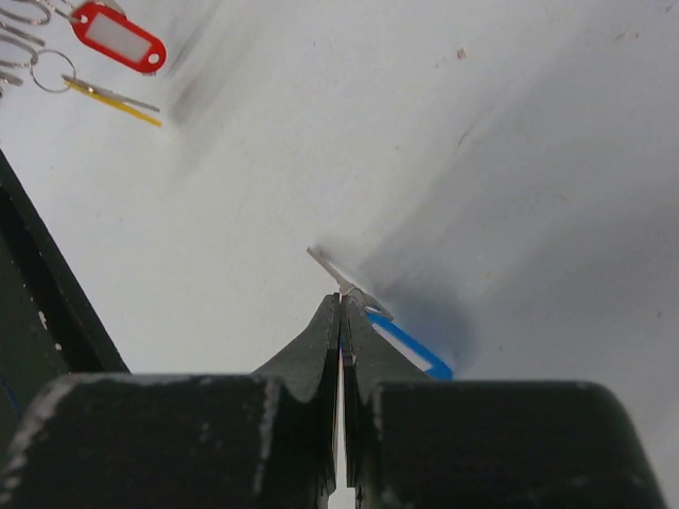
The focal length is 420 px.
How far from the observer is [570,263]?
0.155 meters

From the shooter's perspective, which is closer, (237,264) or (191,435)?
(191,435)

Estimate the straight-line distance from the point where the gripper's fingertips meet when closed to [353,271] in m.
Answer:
0.045

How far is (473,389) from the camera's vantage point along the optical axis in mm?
34

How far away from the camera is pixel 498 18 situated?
172 mm

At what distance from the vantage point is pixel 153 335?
24.6 centimetres

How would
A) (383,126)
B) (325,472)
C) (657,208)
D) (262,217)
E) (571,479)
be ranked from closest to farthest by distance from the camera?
(571,479)
(325,472)
(657,208)
(383,126)
(262,217)

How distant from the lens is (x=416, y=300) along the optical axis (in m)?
0.179

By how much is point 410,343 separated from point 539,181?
8.3 cm

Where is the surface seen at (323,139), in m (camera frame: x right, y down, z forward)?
(-0.010, -0.058, 0.203)

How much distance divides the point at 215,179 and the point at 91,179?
0.110 metres

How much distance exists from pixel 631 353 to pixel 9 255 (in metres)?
0.394

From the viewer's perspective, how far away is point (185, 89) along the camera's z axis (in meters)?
0.245

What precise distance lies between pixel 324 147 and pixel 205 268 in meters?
0.094

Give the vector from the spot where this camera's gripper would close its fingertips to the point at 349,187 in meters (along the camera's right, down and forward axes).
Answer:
(0.004, -0.050, 0.046)

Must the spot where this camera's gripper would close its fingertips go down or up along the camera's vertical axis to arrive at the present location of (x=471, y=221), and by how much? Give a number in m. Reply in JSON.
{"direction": "up", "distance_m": 0.032}

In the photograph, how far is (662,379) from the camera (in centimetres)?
14.1

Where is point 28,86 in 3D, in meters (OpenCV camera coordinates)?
(-0.244, -0.132, 0.316)

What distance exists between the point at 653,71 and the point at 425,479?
179 mm

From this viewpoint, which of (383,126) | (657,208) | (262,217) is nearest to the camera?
(657,208)

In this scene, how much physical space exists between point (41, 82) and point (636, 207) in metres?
0.387

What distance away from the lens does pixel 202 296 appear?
0.231 metres

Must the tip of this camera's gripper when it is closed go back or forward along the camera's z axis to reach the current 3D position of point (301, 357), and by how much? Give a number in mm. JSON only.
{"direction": "back", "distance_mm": 60}

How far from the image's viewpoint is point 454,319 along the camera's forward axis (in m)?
0.172

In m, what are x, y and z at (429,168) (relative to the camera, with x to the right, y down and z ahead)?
(0.037, -0.039, 0.180)

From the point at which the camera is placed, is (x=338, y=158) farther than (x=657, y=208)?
Yes

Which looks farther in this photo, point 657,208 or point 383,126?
point 383,126
